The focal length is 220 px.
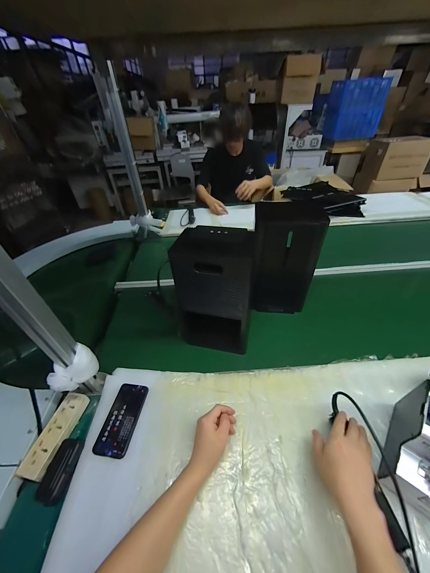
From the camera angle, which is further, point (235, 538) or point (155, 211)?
point (155, 211)

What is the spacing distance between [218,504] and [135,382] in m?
0.322

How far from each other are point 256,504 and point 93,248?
1.293 m

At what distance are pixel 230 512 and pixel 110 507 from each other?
231mm

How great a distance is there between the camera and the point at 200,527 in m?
0.405

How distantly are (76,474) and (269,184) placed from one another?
1.778m

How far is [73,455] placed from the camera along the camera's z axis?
48.3 cm

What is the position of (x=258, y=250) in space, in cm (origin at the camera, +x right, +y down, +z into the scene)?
(12.7, -10.3, 64.2)

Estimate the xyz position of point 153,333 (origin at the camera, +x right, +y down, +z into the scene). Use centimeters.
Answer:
(-21.3, 16.2, 76.2)

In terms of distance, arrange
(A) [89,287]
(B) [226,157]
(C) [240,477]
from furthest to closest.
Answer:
(B) [226,157]
(A) [89,287]
(C) [240,477]

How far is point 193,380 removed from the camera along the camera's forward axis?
607mm

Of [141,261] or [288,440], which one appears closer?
[288,440]

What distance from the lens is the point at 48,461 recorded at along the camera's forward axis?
0.478 metres

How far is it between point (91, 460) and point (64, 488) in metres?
0.057

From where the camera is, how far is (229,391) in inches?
22.86

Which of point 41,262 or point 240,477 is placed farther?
point 41,262

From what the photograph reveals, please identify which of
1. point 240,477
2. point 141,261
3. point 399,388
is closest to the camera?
point 240,477

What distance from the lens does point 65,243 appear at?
4.142 feet

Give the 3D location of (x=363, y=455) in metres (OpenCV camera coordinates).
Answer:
(0.267, 0.305, 0.398)

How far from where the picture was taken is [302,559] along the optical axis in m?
0.374

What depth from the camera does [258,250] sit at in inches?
25.22

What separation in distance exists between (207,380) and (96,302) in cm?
55.4

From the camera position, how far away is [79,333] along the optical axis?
2.430ft
